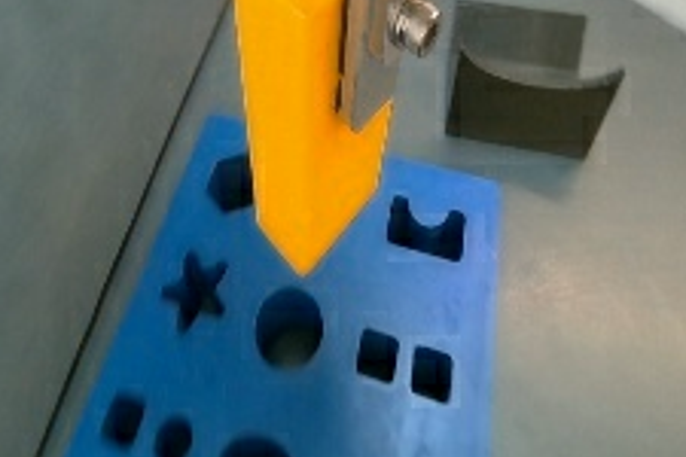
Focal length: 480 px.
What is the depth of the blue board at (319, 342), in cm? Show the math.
True size ≈ 23.4 cm
Opposite edges: (118, 333), (493, 350)
Size in the image = √((493 - 118)² + (350 - 333)²) = 375 px
Distance = focal length · true size / size in the image = 480 · 23.4 / 375 = 30.0 cm
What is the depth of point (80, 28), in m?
0.377
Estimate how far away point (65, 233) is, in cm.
35.3
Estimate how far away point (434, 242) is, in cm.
34.1
